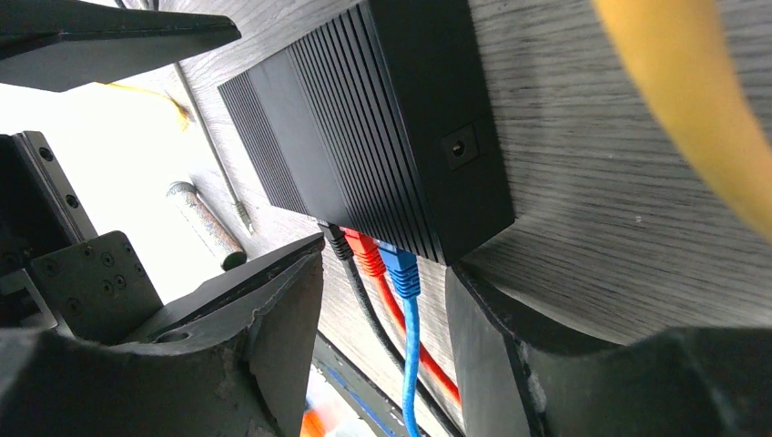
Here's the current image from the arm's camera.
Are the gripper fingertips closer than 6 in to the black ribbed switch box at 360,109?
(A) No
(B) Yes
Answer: B
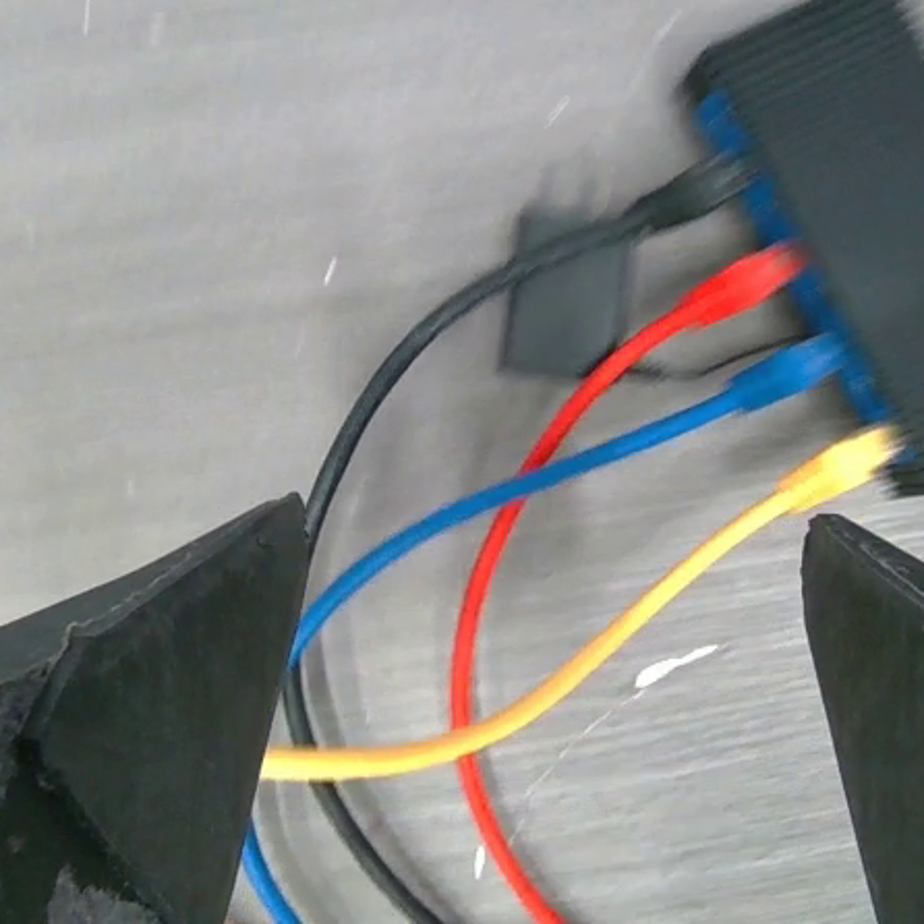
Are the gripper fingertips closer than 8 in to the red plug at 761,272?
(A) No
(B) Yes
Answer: B
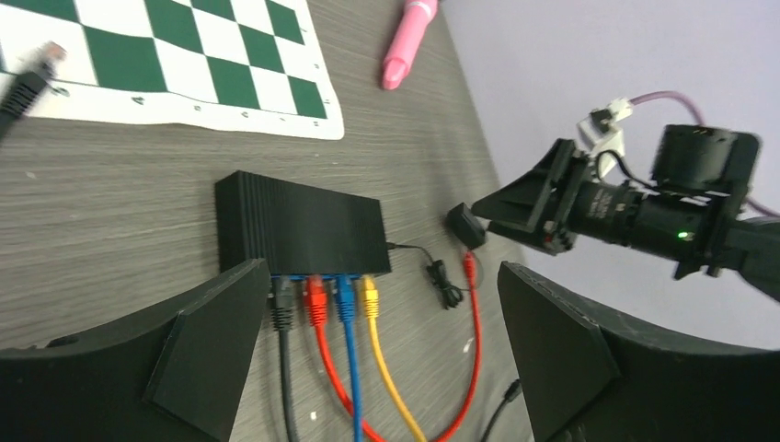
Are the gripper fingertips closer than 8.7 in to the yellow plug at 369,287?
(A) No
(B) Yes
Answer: B
